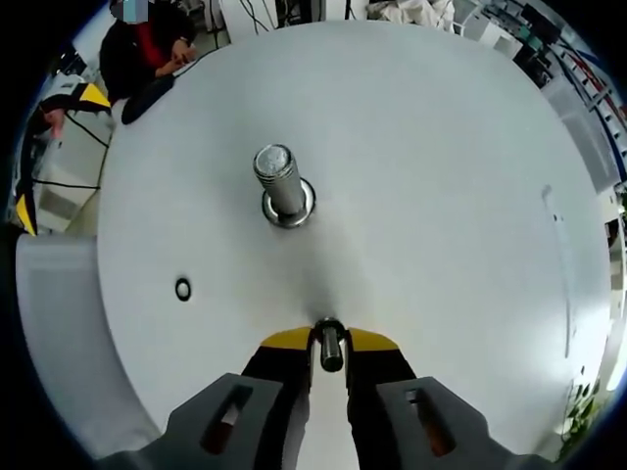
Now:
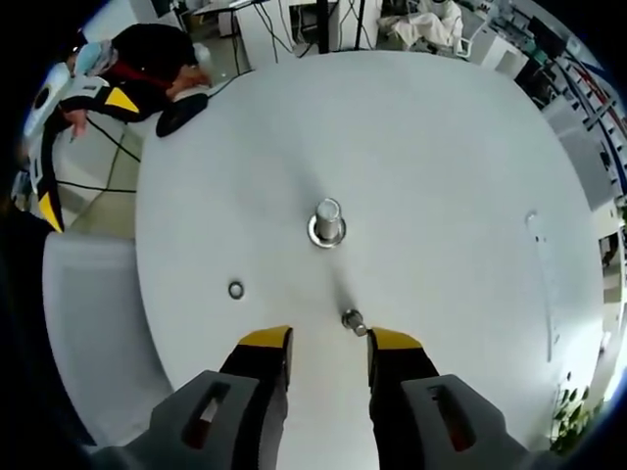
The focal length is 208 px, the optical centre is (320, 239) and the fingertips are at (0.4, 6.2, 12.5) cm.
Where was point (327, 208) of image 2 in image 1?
[270, 156]
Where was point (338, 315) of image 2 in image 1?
[304, 315]
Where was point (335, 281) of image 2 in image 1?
[303, 270]
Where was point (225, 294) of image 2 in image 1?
[173, 295]
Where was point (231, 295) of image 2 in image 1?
[179, 295]
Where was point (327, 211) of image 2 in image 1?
[270, 161]
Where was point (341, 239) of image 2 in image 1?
[309, 214]
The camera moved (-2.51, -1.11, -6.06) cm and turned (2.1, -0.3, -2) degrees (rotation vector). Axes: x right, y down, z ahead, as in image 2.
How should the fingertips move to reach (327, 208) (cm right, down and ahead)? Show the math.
Match in image 1: (270, 156)
Lens distortion: small
Corrected for the turn = (270, 156) rotated by (-2.1, 0.3, 2) degrees = (275, 163)
Shift in x = 275 - 327 = -52 px
Pixels from centre = 275 - 320 = -45 px
Depth = (focal length * move right - pixels from centre * move ahead) / shift = (208 * (-2.51) - (-45) * (-6.06)) / (-52) = (-522.08 - 272.7) / (-52) = -794.78 / (-52) = 15.3 cm
Right of the camera = (x - centre x) * depth / focal length = (327 - 320) * 15.3 / 208 = 0.5 cm
Down from the camera = (y - centre y) * depth / focal length = (208 - 239) * 15.3 / 208 = -2.3 cm
From the fingertips = (right, down, depth) - fingertips = (0.5, -2.3, 15.3) - (0.4, 6.2, 12.5) = (0.1, -8.5, 2.8) cm
Would closing now pinch that exact spot? no
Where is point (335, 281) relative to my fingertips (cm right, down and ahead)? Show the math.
Match in image 1: (303, 270)
Lens distortion: small
Corrected for the turn = (303, 270) rotated by (-2.1, 0.3, 2) degrees = (303, 277)
Shift in x = 303 - 335 = -32 px
Pixels from centre = 303 - 320 = -17 px
Depth = (focal length * move right - pixels from centre * move ahead) / shift = (208 * (-2.51) - (-17) * (-6.06)) / (-32) = (-522.08 - 103.02) / (-32) = -625.1 / (-32) = 19.5 cm
Right of the camera = (x - centre x) * depth / focal length = (335 - 320) * 19.5 / 208 = 1.4 cm
Down from the camera = (y - centre y) * depth / focal length = (281 - 239) * 19.5 / 208 = 3.9 cm
From the fingertips = (right, down, depth) - fingertips = (1.4, 3.9, 19.5) - (0.4, 6.2, 12.5) = (1.0, -2.3, 7.0) cm
Would closing now pinch that exact spot? no
